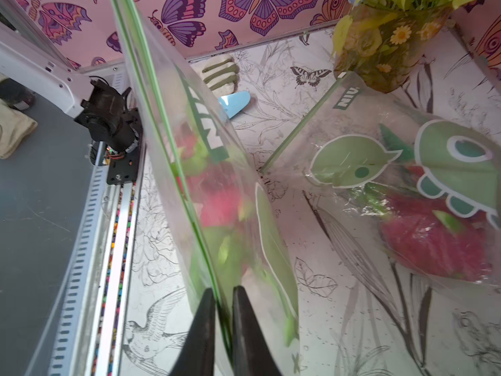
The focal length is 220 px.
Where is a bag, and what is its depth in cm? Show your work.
Location: (420, 173)
Edges: (377, 226), (445, 120)
Apparent span = sqrt((445 - 377)^2 + (226 - 120)^2) = 126 px
True span: about 16.9 cm
Distance from the camera = focal length * true span / apparent span = 220 * 16.9 / 126 = 29.5 cm
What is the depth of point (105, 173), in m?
0.524
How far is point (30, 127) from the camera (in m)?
0.639
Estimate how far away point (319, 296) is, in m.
0.338
